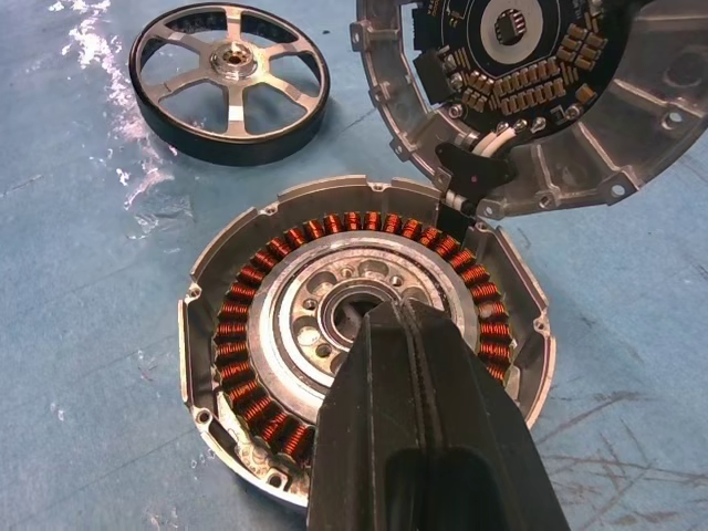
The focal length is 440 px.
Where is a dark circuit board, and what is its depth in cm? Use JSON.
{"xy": [517, 60], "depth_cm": 10.6}
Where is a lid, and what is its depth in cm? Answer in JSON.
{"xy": [579, 96], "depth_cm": 9.9}
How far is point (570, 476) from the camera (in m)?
0.118
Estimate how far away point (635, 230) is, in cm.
16.9
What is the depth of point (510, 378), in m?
0.119
